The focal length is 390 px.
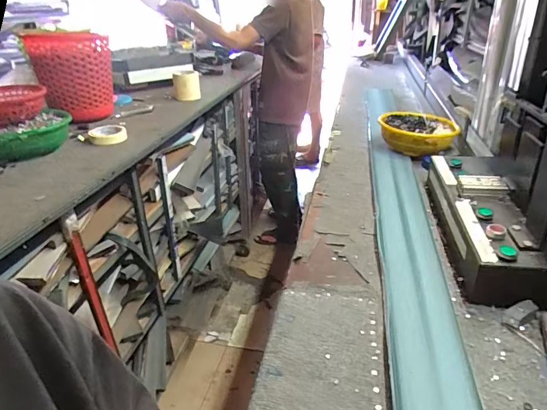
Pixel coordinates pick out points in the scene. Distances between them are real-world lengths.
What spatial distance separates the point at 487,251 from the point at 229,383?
4.145 ft

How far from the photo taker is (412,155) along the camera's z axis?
1.106m

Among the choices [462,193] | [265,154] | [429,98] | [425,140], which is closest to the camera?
[462,193]

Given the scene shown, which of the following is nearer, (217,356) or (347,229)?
(347,229)

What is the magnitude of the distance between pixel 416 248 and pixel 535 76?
382 millimetres

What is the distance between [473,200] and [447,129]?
0.415 m

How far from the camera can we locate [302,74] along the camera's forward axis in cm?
189.9

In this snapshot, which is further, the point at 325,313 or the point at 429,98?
the point at 429,98

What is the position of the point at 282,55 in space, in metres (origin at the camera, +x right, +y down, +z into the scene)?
(0.047, -0.807, 2.081)

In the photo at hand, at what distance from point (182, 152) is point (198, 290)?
2.041 ft

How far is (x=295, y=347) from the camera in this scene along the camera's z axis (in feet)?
1.794

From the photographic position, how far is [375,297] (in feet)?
2.066

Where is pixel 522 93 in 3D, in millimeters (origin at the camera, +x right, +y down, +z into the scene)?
(489, -219, 745)

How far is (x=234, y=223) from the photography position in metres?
2.122

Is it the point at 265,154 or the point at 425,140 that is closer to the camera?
the point at 425,140

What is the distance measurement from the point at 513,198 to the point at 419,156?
1.326 ft

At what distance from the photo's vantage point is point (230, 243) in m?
2.123

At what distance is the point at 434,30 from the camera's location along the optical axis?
1.463m

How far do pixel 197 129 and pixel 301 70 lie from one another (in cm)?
66.8

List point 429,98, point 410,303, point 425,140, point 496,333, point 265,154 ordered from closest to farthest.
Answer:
point 496,333 < point 410,303 < point 425,140 < point 429,98 < point 265,154

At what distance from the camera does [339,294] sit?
641 millimetres

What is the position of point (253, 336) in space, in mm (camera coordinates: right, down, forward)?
(-88, 576, 1714)

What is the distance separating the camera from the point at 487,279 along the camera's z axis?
0.577m
